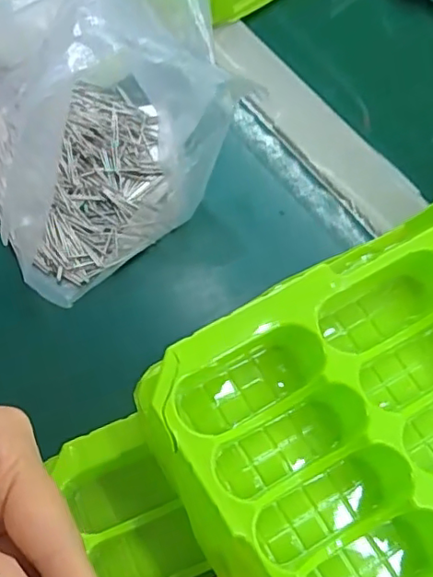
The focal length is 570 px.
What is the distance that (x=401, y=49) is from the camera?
18.13 inches

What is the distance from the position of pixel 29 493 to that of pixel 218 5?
14.39 inches

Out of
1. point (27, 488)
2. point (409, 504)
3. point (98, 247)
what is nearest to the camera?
point (27, 488)

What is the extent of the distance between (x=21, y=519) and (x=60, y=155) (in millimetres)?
244

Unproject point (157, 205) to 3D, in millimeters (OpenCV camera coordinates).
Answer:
(-37, -47, 349)

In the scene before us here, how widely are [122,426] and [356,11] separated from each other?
1.185ft

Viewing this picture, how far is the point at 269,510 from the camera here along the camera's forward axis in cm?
24.4

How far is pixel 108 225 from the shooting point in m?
0.34

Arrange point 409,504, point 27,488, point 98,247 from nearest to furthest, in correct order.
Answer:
1. point 27,488
2. point 409,504
3. point 98,247

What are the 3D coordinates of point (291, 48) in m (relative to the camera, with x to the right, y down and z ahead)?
(0.050, -0.168, 0.453)

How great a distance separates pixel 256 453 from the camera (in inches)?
10.08

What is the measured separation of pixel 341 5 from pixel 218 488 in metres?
0.38

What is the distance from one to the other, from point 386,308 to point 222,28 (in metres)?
0.24

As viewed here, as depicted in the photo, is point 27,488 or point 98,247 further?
point 98,247

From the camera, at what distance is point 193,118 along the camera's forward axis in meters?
0.34

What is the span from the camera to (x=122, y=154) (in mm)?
367

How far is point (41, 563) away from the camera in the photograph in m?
0.15

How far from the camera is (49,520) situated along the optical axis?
15.8cm

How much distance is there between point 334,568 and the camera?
238 millimetres

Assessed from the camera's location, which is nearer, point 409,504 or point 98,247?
point 409,504

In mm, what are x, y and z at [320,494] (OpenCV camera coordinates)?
(46, 93, 252)
